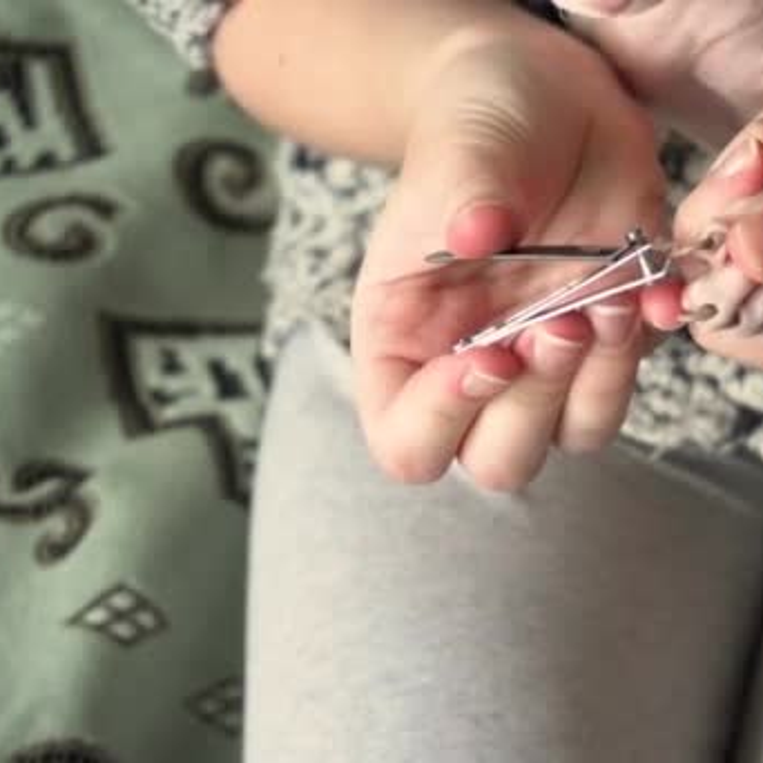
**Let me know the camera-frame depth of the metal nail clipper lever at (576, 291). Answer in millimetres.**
554 millimetres

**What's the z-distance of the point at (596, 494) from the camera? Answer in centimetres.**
73.8 centimetres

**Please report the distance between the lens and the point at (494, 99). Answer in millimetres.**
611 millimetres

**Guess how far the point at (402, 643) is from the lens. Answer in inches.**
27.1 inches

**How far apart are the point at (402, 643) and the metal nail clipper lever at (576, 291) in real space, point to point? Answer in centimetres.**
17.5 centimetres

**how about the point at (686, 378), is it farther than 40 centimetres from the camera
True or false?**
true

